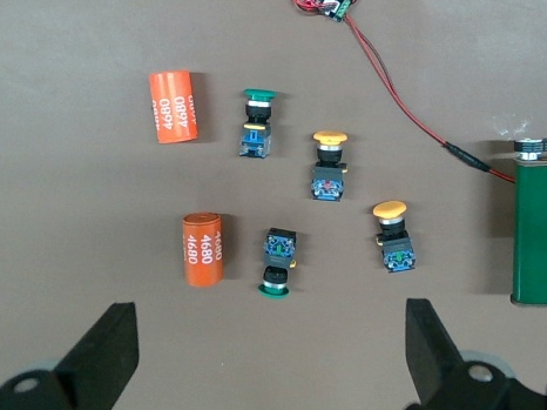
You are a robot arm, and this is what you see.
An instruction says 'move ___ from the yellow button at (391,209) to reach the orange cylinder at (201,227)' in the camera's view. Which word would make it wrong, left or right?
right

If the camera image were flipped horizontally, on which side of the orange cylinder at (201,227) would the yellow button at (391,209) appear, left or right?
left

